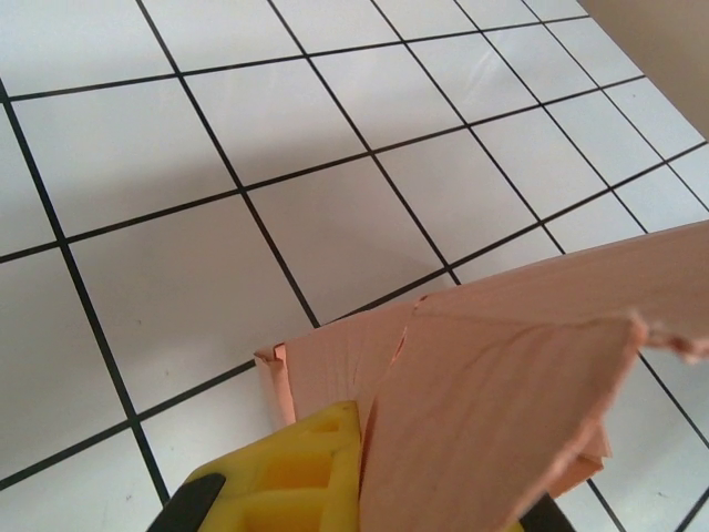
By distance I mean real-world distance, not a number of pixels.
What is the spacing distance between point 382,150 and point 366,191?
42mm

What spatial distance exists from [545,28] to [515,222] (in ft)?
0.94

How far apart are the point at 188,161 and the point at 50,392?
146 millimetres

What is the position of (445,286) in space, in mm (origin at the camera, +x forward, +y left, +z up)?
(283, -60, -12)

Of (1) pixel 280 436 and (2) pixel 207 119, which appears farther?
(2) pixel 207 119

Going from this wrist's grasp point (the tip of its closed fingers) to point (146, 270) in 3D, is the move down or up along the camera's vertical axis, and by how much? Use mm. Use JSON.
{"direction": "up", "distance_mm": 33}

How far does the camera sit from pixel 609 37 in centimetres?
51.2

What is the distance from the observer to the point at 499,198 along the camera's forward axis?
1.096 feet

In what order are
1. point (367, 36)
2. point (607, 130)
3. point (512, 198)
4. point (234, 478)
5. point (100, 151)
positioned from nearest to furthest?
point (234, 478)
point (100, 151)
point (512, 198)
point (367, 36)
point (607, 130)

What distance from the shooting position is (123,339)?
21.2cm

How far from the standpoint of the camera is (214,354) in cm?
22.2

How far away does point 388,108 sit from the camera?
1.123 feet

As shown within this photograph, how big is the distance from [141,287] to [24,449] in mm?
84

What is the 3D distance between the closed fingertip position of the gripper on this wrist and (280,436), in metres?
0.02

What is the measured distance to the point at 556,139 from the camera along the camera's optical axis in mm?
390

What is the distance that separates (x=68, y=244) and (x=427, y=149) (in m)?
0.24

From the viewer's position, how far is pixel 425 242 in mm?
294

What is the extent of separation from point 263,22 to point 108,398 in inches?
11.57

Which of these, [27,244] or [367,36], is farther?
[367,36]

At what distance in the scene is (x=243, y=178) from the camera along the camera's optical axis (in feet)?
0.90

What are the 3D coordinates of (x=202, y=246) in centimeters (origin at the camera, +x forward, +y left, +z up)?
(24.6, 8.4, 1.2)

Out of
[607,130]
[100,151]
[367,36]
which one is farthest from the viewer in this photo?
[607,130]

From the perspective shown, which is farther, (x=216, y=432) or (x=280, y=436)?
(x=216, y=432)

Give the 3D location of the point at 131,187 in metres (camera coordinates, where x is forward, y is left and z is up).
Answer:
(0.249, 0.126, 0.046)

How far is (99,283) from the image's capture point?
0.22 meters

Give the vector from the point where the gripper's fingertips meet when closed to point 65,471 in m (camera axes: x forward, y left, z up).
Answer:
(0.089, 0.122, -0.052)

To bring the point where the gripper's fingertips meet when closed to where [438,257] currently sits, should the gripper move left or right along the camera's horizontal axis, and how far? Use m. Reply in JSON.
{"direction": "right", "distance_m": 0.055}
